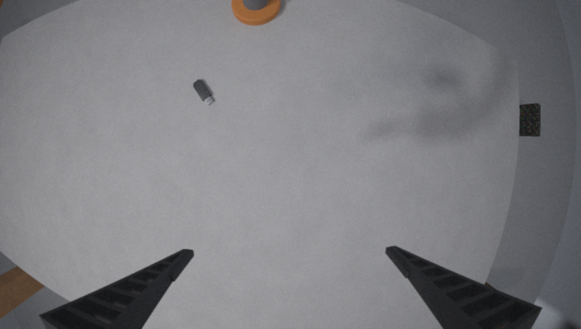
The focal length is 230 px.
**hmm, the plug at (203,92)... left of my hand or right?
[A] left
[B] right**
A

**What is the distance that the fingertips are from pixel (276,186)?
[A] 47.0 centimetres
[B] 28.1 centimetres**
B

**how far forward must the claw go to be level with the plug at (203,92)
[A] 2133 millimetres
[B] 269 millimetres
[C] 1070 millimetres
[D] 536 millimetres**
B

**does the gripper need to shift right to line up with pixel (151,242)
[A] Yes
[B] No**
B

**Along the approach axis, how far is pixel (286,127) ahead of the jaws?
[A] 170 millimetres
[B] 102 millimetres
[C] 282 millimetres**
C

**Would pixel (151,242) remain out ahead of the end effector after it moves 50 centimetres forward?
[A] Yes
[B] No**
B

